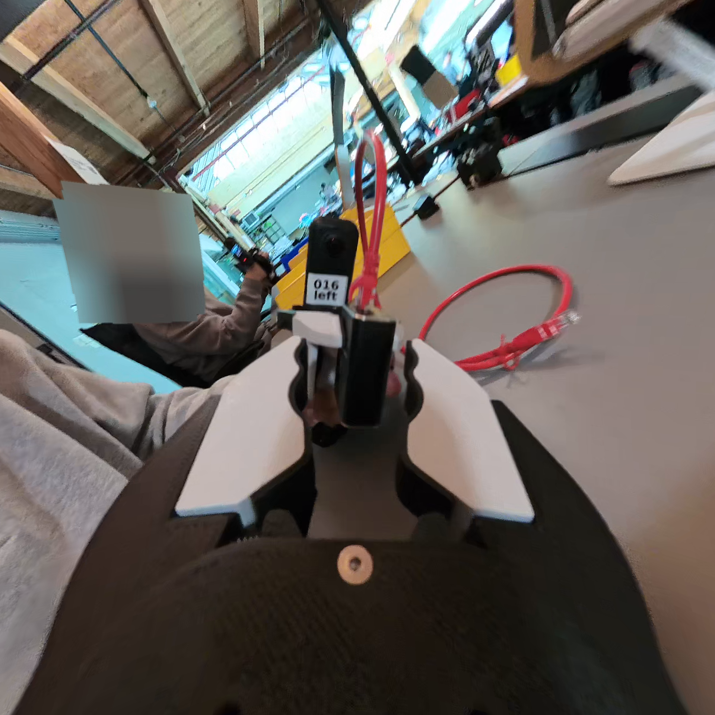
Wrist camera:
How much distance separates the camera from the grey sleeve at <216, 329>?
103.6 cm or so.

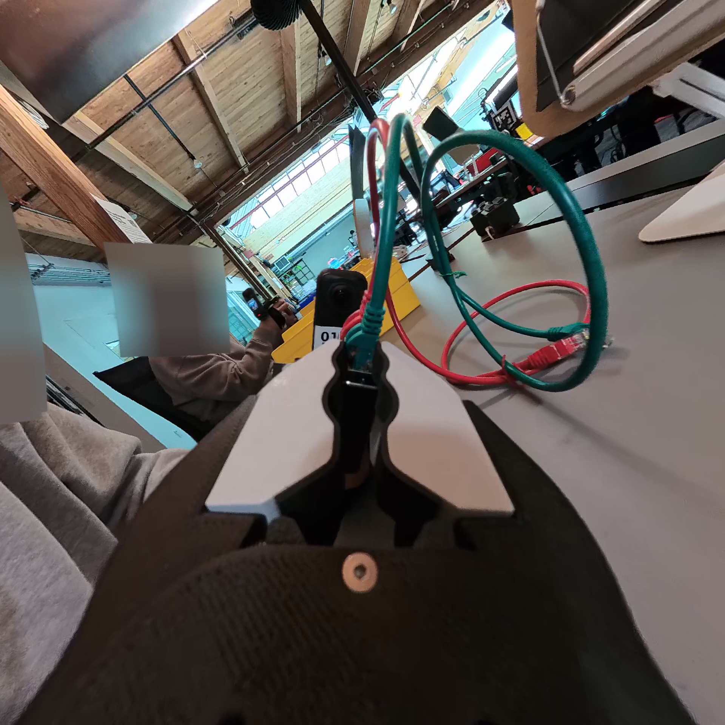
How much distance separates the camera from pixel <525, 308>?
31.4 cm or so.

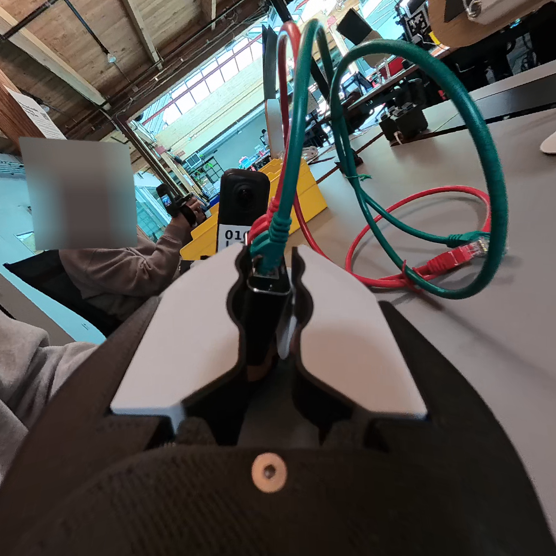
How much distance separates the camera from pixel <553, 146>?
27.3 cm or so.

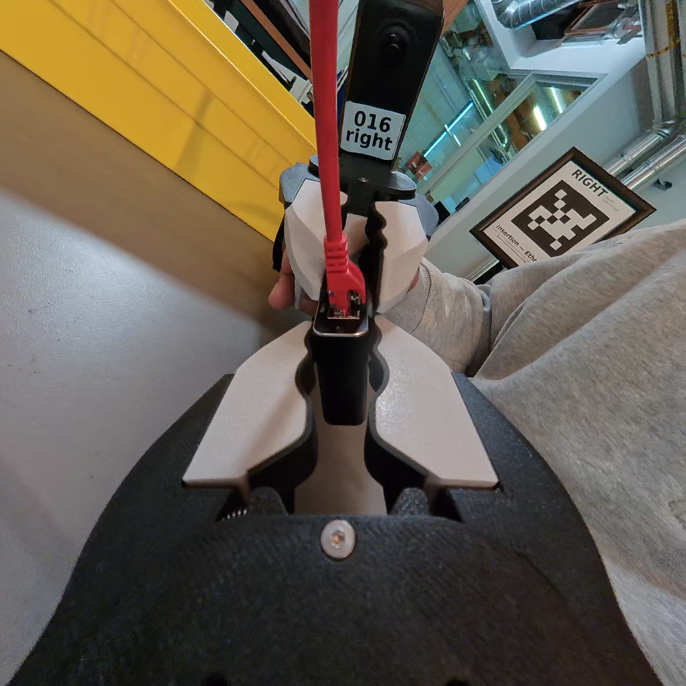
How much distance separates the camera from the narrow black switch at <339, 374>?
11.7 cm or so.

